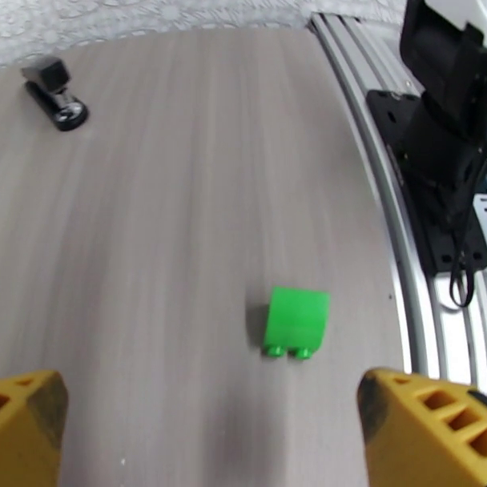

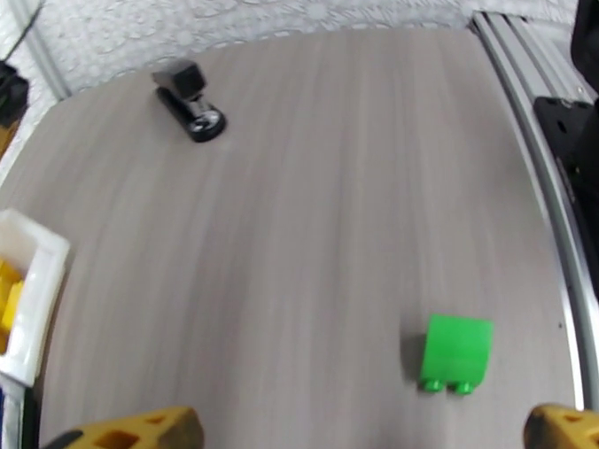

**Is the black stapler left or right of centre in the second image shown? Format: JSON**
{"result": "left"}

